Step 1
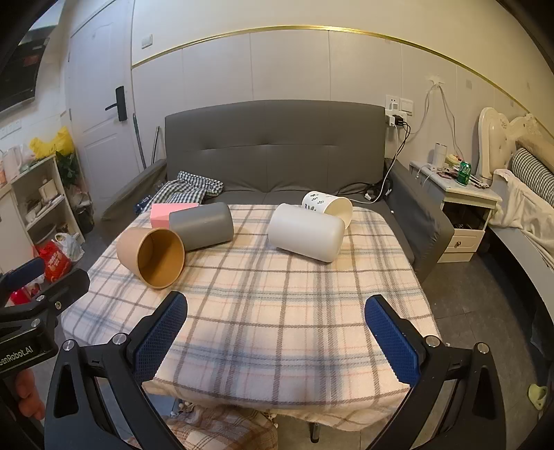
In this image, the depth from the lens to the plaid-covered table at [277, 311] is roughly twenty-five centimetres.
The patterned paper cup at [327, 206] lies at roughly thirty-four centimetres from the camera.
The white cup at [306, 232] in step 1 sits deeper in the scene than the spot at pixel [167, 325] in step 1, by twenty-two centimetres.
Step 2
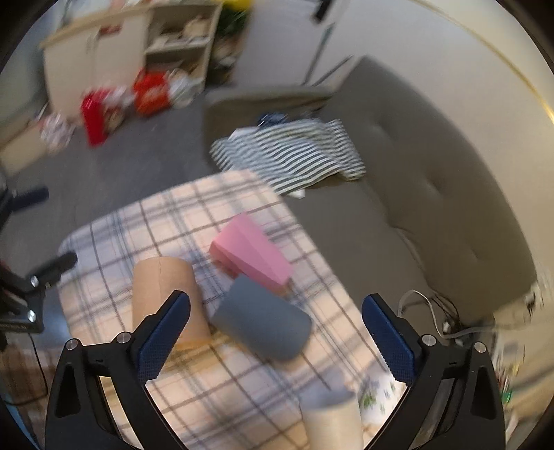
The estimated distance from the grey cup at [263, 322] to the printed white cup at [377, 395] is twenty centimetres.
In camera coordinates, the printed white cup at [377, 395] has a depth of twenty centimetres.
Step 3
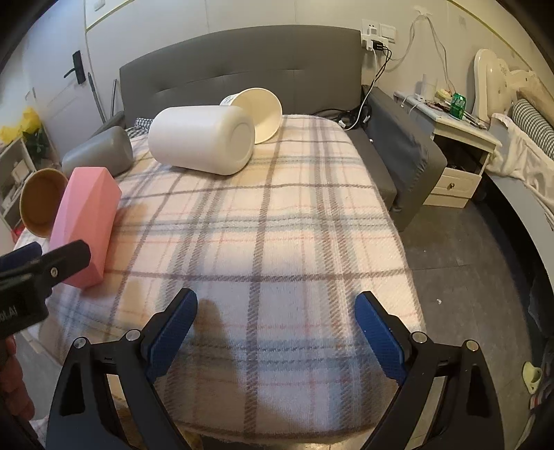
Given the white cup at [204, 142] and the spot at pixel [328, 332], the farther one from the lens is the white cup at [204, 142].
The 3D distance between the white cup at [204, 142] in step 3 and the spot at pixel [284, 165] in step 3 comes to eight centimetres.
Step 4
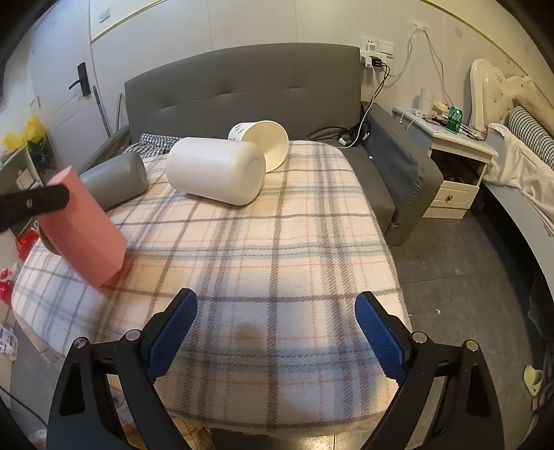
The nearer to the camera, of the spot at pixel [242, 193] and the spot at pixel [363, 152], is the spot at pixel [242, 193].
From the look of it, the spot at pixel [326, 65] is sixty-six centimetres from the camera.
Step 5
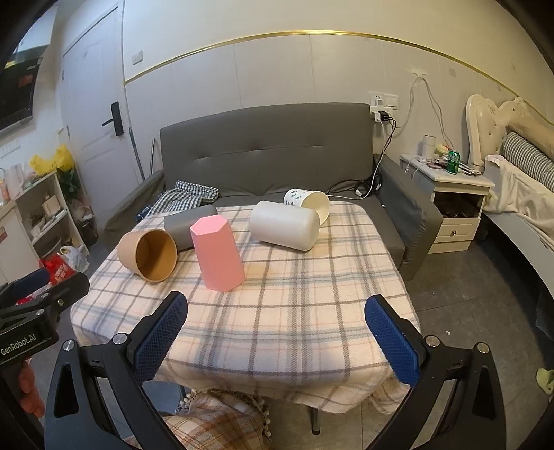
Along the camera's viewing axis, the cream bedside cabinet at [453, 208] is ninety-two centimetres out.
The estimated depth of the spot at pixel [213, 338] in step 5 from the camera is twenty-three centimetres.
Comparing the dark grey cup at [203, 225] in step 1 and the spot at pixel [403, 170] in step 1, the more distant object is the spot at pixel [403, 170] in step 1.
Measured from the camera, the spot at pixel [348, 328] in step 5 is twenty-three centimetres away.
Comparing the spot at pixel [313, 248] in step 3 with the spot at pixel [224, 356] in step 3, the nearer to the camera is the spot at pixel [224, 356] in step 3.
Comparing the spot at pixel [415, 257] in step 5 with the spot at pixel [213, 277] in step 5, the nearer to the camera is the spot at pixel [213, 277] in step 5.
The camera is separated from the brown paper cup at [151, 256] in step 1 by thirty-three centimetres.
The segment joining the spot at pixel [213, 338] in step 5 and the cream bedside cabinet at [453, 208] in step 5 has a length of one hundred thirty-three centimetres.
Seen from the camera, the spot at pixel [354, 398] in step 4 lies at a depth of ten centimetres.
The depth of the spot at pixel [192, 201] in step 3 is eighteen centimetres.
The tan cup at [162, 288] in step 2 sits seventeen centimetres from the camera.
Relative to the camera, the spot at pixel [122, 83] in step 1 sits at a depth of eighty-six centimetres.
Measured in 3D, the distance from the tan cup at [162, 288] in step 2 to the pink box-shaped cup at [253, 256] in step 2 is eleven centimetres.
